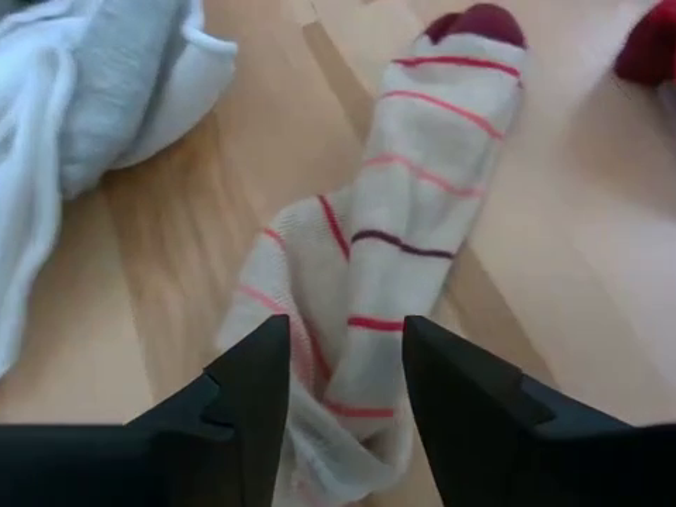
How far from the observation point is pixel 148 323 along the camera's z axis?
0.14 metres

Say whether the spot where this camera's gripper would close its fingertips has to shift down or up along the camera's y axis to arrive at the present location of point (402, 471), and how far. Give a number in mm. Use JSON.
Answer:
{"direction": "down", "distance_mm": 32}

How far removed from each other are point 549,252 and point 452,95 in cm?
5.6

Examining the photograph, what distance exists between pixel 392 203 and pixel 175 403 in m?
0.08

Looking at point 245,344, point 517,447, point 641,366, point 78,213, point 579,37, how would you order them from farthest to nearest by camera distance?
1. point 579,37
2. point 78,213
3. point 641,366
4. point 245,344
5. point 517,447

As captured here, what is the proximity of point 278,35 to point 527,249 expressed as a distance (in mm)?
123

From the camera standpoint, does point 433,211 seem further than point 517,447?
Yes

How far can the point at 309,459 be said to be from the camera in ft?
0.34

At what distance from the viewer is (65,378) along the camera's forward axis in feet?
0.43

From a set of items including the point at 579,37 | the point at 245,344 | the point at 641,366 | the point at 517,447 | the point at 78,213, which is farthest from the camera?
the point at 579,37

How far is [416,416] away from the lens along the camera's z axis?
0.10m

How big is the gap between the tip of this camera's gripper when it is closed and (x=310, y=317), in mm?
18

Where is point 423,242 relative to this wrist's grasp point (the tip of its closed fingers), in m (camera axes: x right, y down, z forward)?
(0.021, -0.023, 0.017)

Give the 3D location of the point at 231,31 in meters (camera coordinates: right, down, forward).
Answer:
(-0.043, -0.089, 0.180)

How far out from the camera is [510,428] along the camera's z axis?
0.201 ft

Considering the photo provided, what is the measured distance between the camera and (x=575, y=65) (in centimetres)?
16.8

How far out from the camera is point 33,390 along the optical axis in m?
0.13

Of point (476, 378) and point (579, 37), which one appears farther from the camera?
point (579, 37)

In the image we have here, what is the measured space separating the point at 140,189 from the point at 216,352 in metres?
0.07

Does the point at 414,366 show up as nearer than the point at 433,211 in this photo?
Yes

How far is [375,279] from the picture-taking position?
0.386 ft

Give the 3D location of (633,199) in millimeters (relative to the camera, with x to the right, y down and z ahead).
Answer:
(92, -17, 148)

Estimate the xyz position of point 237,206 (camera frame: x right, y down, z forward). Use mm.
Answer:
(-34, -16, 151)

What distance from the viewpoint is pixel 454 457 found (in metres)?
0.08

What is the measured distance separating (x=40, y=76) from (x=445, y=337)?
11.9cm

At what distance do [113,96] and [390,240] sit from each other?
3.33 inches

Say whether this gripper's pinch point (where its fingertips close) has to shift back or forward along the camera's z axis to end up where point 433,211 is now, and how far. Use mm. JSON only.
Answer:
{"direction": "forward", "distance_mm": 20}
